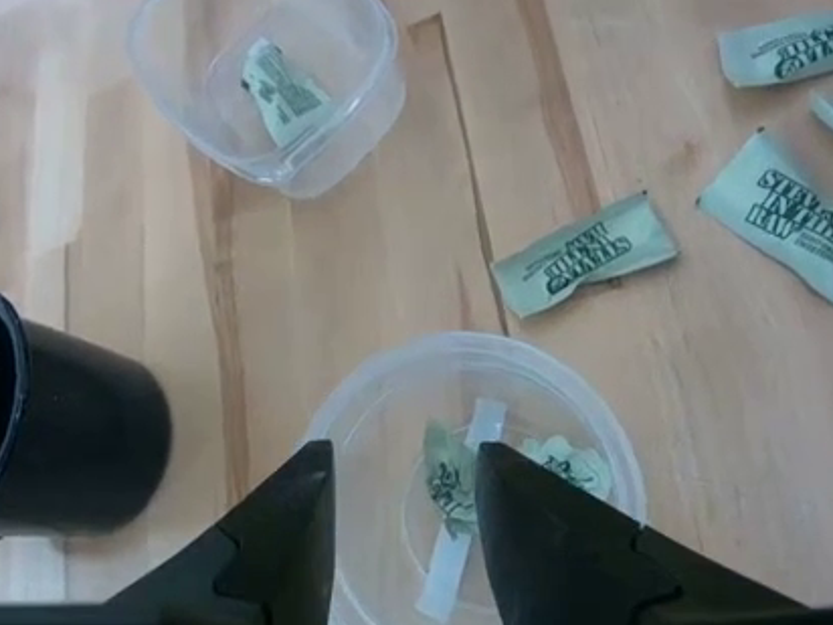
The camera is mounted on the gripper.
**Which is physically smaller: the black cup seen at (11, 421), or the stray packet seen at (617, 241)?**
The stray packet

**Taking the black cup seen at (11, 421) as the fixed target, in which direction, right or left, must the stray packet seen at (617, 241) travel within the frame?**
Left

